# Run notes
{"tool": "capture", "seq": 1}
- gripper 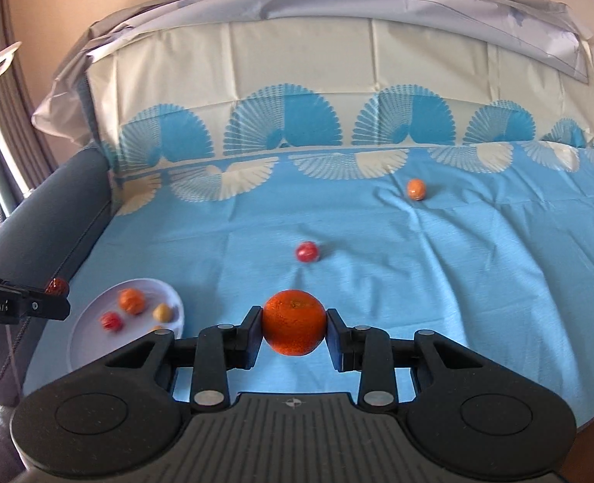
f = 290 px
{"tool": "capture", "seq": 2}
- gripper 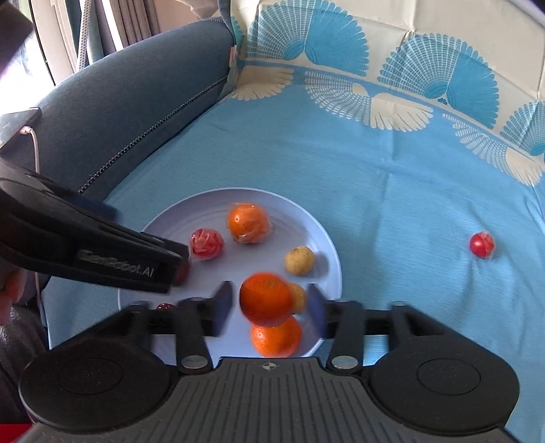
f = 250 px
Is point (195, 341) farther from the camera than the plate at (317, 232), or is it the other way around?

the plate at (317, 232)

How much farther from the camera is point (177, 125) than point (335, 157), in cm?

around 7 cm

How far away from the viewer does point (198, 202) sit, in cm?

around 27 cm

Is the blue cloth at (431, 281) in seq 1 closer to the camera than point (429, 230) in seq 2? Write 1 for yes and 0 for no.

0

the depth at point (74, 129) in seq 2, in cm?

around 23 cm

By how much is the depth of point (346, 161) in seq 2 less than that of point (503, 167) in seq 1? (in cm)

20 cm

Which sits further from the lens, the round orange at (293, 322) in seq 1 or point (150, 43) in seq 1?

point (150, 43) in seq 1

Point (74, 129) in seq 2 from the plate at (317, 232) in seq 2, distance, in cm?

around 32 cm

